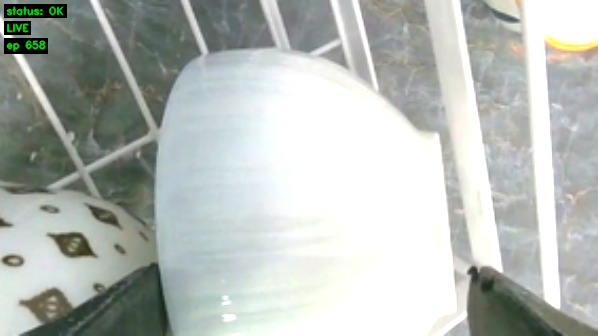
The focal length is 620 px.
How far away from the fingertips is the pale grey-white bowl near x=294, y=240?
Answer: About 15 millimeters.
